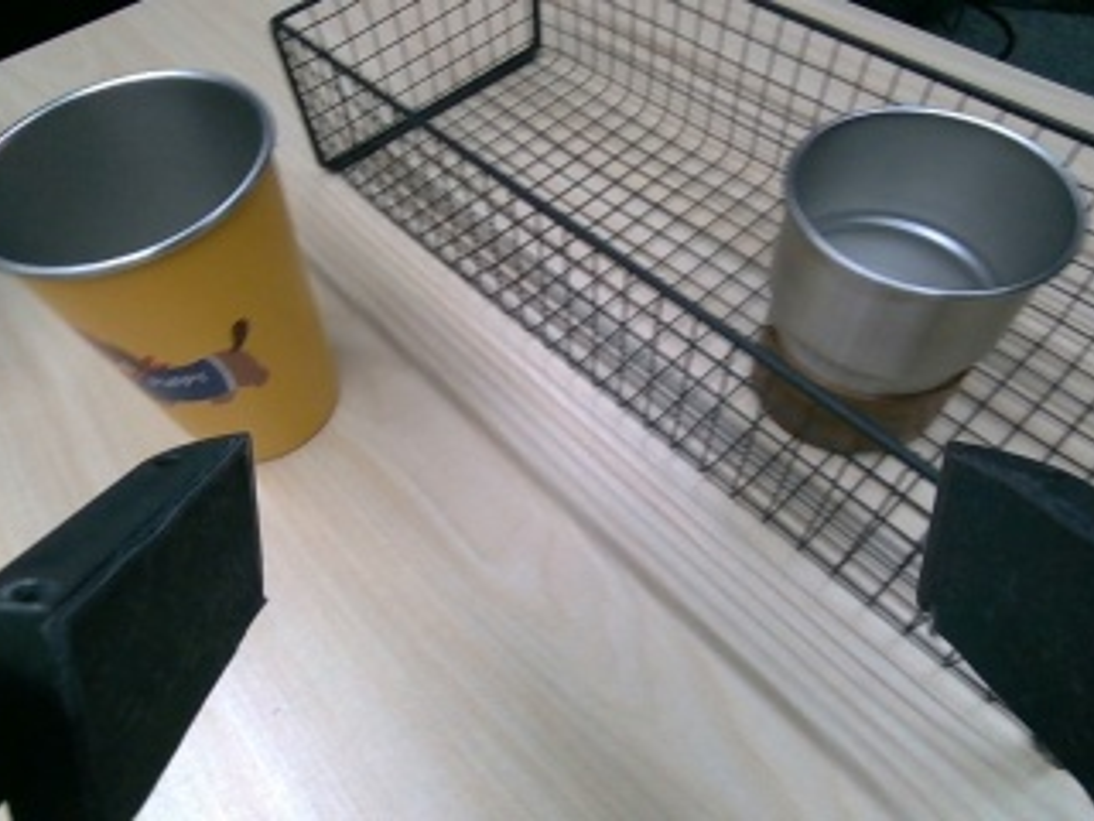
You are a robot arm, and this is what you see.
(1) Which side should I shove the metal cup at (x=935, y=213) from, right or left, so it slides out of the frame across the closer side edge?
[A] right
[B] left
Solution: B
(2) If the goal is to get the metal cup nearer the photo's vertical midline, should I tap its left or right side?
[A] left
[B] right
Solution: B
